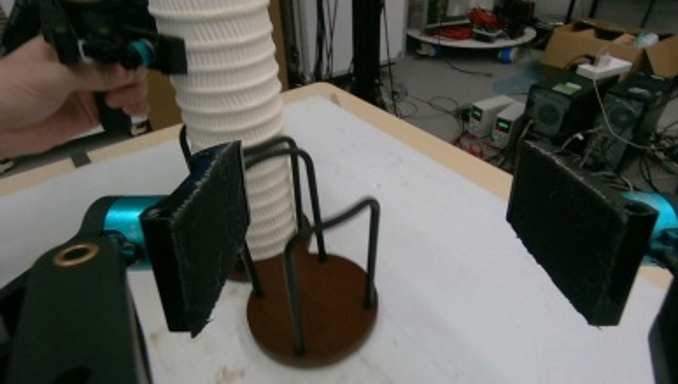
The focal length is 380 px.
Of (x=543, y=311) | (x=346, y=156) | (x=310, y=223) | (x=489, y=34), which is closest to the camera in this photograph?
(x=543, y=311)

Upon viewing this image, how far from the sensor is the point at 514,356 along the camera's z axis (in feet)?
0.92

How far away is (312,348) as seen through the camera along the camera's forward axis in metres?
0.28

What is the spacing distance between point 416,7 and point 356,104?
2.43m

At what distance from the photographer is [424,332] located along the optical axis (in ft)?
0.98

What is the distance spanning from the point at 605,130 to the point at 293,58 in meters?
1.42

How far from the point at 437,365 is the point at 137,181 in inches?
16.11

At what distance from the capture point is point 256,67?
0.868 feet

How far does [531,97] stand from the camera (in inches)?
56.16

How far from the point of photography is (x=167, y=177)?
1.602 ft

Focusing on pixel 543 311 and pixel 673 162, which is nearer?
pixel 543 311

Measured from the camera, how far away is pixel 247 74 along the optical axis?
0.861ft

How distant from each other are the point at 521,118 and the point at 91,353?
1.77 metres

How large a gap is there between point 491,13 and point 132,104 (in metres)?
2.90

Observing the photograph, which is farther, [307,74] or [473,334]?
[307,74]

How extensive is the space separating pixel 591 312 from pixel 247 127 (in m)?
0.24

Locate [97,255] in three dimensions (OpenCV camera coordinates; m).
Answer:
(-0.042, 0.011, 0.067)

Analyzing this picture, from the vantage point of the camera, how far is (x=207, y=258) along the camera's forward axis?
83 millimetres

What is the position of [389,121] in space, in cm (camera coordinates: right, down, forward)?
(8.4, -11.5, 62.1)

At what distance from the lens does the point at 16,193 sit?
472 millimetres

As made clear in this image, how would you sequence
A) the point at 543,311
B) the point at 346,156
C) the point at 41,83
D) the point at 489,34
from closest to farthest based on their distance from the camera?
the point at 41,83
the point at 543,311
the point at 346,156
the point at 489,34

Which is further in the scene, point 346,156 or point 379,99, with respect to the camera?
point 379,99

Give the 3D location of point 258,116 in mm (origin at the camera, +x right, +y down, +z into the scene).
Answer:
(-59, -55, 280)
